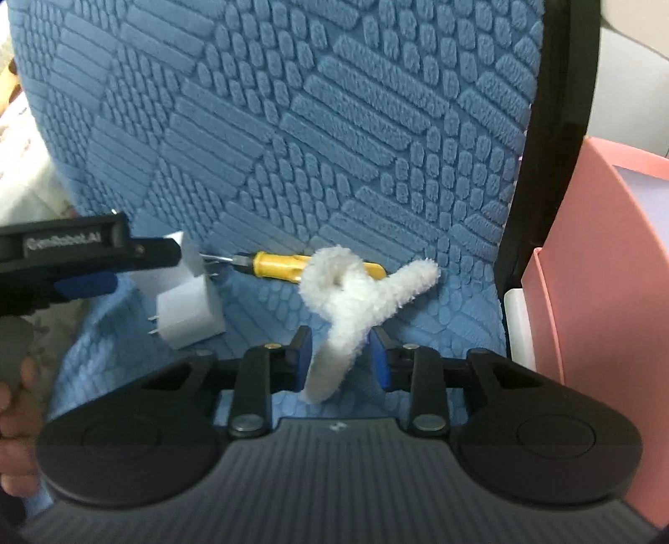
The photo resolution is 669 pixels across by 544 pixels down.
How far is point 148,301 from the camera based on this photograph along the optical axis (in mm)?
204

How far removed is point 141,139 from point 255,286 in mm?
125

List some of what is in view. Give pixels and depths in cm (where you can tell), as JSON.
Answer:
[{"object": "pink box", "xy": [606, 260]}, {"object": "yellow-handled screwdriver", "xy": [280, 264], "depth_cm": 19.2}]

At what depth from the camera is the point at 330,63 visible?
0.11 metres

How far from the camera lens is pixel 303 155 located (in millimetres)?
146

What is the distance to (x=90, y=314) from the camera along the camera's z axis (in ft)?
0.73

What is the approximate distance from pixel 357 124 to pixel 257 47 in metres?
0.06

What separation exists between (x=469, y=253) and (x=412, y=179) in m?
0.06

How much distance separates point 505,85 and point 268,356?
142 mm

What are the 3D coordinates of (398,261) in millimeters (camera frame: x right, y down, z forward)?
(36, -1, 184)

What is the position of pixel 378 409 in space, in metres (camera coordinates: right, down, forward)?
(0.022, 0.080, 0.152)

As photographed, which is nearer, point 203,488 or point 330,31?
point 203,488

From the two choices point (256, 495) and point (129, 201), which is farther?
point (129, 201)

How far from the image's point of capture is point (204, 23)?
0.335 ft

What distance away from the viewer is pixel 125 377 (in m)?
0.19

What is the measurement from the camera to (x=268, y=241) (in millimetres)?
193

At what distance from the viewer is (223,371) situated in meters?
0.08

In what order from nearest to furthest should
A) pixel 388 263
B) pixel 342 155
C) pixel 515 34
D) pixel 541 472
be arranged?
pixel 541 472 < pixel 515 34 < pixel 342 155 < pixel 388 263
